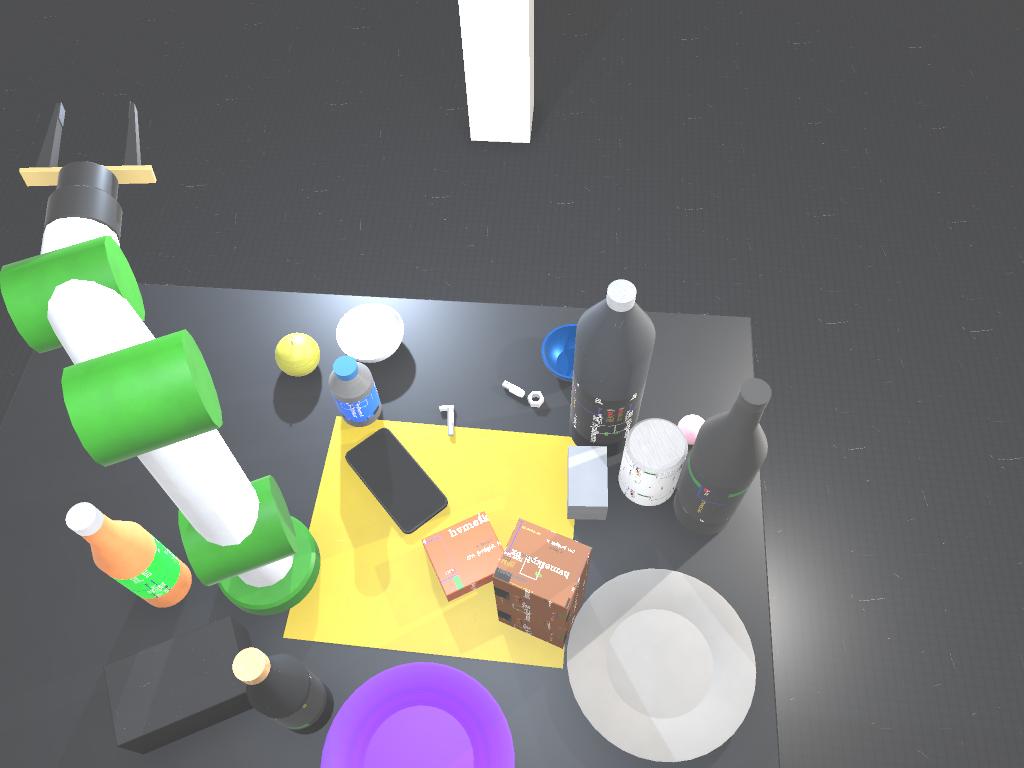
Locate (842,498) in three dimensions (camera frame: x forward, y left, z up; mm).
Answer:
(1728, -673, -233)

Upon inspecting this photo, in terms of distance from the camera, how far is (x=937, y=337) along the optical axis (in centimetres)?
191.4

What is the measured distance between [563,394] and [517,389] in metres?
0.06

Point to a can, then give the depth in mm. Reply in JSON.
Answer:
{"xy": [652, 461], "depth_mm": 1000}

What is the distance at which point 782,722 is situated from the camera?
1.52 meters

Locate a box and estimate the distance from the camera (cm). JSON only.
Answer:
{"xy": [177, 686], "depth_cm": 92.3}

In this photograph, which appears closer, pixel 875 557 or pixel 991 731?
pixel 991 731

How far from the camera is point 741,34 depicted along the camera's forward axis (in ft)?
8.00

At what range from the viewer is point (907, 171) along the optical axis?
216.3 centimetres

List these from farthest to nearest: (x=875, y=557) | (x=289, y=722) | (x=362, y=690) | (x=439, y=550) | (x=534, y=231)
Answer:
(x=534, y=231) → (x=875, y=557) → (x=439, y=550) → (x=362, y=690) → (x=289, y=722)

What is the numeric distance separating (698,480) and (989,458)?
112.2 centimetres

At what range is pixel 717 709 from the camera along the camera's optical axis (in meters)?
0.95

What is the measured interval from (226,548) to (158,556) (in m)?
0.12

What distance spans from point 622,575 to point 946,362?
122.1 cm

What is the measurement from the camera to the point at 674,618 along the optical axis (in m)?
1.01

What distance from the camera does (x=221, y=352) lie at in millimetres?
1223

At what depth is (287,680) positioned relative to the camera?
83.2 cm

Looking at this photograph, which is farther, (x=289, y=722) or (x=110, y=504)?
(x=110, y=504)

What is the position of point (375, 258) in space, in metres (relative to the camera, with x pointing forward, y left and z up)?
(2.067, 0.332, 0.305)
